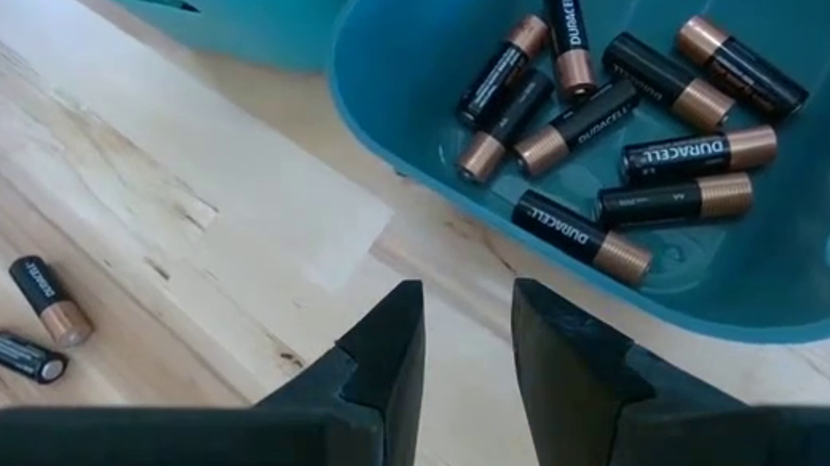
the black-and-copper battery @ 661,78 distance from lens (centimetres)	19
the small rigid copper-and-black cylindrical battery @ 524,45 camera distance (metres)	0.20
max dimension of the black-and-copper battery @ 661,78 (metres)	0.05
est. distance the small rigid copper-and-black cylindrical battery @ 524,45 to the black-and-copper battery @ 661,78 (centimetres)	5
